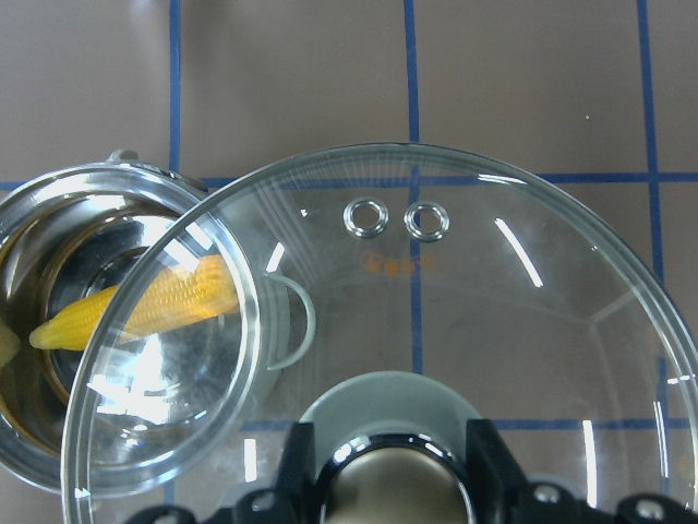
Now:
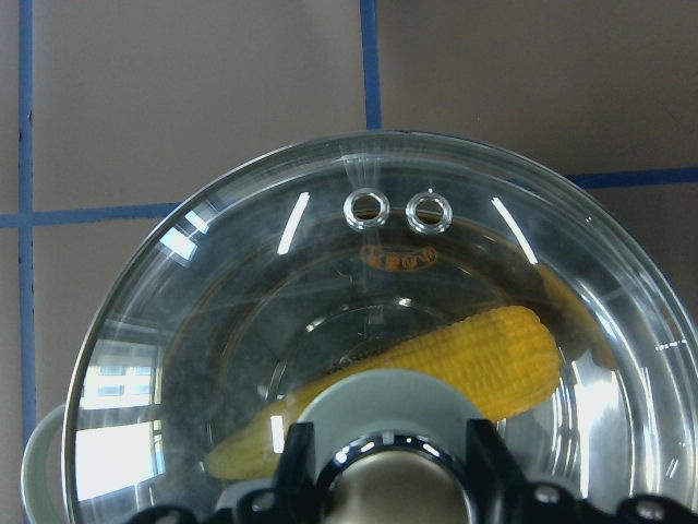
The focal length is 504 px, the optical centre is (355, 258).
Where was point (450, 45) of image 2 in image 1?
[229, 85]
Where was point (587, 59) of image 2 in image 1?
[316, 100]
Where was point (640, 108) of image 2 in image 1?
[348, 135]
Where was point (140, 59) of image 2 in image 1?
[22, 82]
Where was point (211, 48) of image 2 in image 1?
[70, 78]
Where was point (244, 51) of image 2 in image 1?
[92, 81]
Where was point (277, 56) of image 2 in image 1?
[114, 86]
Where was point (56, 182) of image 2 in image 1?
out of view
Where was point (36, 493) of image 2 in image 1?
out of view
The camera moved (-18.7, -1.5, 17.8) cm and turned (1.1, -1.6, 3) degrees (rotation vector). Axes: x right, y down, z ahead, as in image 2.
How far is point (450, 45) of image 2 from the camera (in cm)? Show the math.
Same point in image 1: (229, 85)
Lens distortion: small
With the camera's turn undone = (229, 85) rotated by (-1.1, 1.6, -3) degrees = (236, 103)
Disparity in x = 236 − 450 = -214 px
Pixels from centre = 236 − 355 = -119 px
Depth = (focal length × move right − pixels from centre × move ahead) ÷ disparity = (504 × (-18.7) − (-119) × 17.8) ÷ (-214) = (-9424.8 − (-2118.2)) ÷ (-214) = -7306.6 ÷ (-214) = 34.1 cm
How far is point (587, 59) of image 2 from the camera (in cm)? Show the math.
Same point in image 1: (316, 100)
Lens distortion: small
With the camera's turn undone = (316, 100) rotated by (-1.1, 1.6, -3) degrees = (322, 113)
Disparity in x = 322 − 587 = -265 px
Pixels from centre = 322 − 355 = -33 px
Depth = (focal length × move right − pixels from centre × move ahead) ÷ disparity = (504 × (-18.7) − (-33) × 17.8) ÷ (-265) = (-9424.8 − (-587.4)) ÷ (-265) = -8837.4 ÷ (-265) = 33.3 cm
